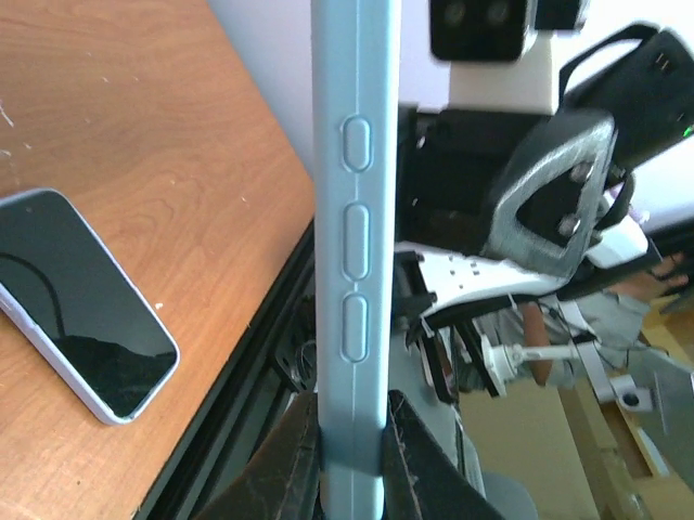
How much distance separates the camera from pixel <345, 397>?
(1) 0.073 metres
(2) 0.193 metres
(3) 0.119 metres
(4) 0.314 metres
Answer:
1
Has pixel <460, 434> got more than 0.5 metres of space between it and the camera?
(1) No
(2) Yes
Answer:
2
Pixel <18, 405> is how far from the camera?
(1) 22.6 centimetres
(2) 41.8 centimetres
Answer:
1
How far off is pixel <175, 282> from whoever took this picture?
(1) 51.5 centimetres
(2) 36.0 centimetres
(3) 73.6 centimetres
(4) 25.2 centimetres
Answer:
2
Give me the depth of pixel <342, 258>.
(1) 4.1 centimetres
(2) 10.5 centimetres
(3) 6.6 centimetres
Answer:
3
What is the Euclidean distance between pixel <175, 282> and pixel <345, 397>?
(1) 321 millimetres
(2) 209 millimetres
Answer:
1
